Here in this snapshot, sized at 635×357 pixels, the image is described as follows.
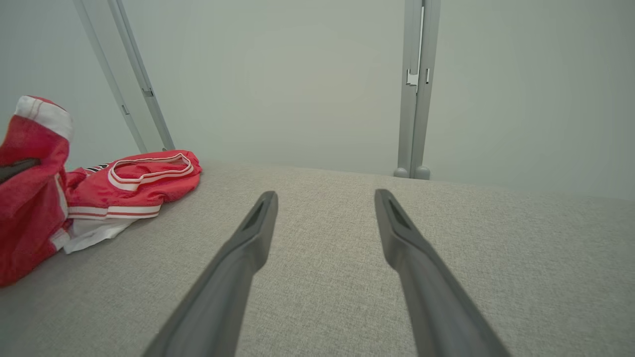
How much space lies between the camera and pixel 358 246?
10.04 inches

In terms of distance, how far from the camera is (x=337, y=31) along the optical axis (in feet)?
1.89

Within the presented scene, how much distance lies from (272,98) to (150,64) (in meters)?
0.51

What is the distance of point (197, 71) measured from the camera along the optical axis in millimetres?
786

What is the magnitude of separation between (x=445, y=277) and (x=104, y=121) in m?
1.07

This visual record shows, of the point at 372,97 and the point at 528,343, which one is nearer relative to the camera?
the point at 528,343

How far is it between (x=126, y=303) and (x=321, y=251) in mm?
194

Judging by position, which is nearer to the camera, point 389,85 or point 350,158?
point 389,85

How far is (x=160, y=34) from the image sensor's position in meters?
0.77

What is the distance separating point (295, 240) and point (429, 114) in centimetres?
49.6

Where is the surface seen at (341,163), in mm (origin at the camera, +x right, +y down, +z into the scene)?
(72, -41, 737)

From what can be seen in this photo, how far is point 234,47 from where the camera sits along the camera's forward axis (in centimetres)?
69.6

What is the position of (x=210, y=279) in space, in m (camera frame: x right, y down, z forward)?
(-0.029, 0.027, 0.065)

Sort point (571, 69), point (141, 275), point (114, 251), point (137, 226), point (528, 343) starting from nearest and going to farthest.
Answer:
point (528, 343)
point (141, 275)
point (114, 251)
point (137, 226)
point (571, 69)

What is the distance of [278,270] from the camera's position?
23.7 cm

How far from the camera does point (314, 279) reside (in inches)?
8.79

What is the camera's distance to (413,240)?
76 mm

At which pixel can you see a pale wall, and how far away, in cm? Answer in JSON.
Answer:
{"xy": [278, 74], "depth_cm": 68.5}
